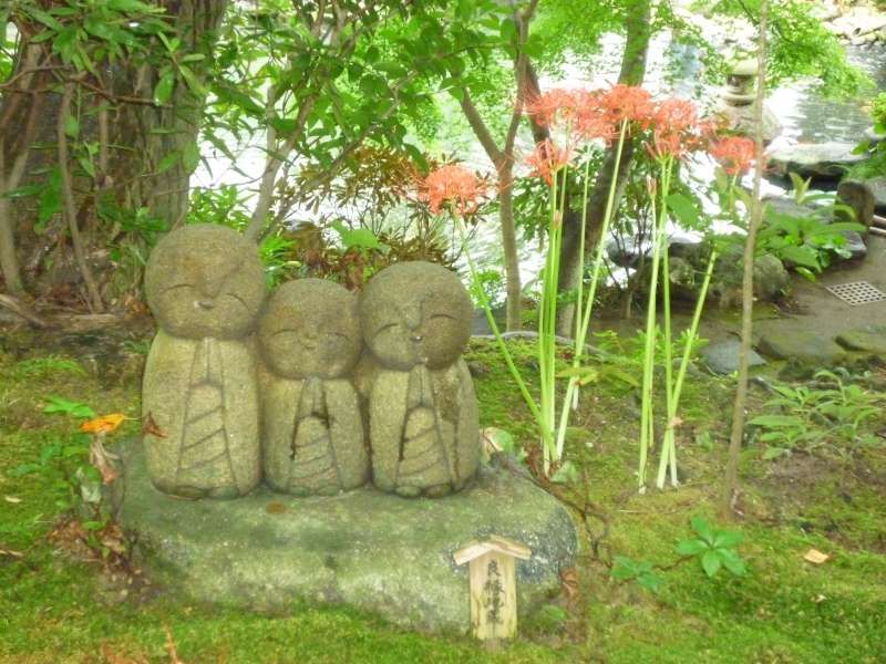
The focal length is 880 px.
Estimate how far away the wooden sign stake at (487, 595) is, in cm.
228.3
